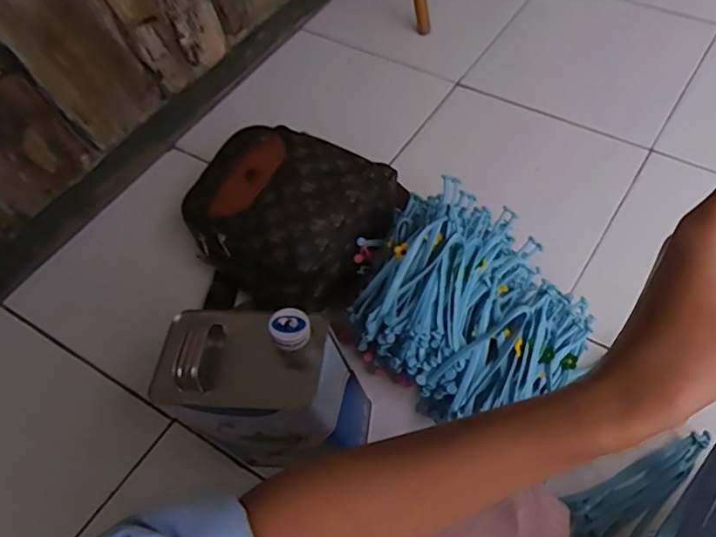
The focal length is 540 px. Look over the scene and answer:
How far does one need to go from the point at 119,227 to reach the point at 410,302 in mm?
598

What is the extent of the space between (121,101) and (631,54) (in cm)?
92.2

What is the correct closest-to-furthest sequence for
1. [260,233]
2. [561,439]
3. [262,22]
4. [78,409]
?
1. [561,439]
2. [260,233]
3. [78,409]
4. [262,22]

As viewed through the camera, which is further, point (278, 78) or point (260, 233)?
point (278, 78)

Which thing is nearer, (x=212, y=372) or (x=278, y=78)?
(x=212, y=372)

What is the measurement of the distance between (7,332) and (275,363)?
59.4cm

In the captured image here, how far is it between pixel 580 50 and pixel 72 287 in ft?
3.34

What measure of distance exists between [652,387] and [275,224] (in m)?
0.63

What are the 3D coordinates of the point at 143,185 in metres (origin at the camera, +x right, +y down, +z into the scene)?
(-0.365, -0.138, 1.049)

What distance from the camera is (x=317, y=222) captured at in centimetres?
76.1

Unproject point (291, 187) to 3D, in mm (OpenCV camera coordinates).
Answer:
(-83, -105, 779)

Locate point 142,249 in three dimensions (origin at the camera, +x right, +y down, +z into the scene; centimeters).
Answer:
(-37.0, -2.5, 104.4)

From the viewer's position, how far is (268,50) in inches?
46.28

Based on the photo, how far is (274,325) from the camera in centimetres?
52.6

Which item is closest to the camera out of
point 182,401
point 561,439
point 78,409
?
point 561,439

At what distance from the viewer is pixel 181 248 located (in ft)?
3.52

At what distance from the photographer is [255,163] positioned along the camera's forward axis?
2.637 feet

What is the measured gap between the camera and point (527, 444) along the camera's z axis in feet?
0.66

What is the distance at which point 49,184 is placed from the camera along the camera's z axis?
3.104 ft

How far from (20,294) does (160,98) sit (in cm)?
40.0

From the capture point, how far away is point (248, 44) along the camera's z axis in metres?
1.15

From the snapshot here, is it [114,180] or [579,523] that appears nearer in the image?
[579,523]

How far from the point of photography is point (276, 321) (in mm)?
528
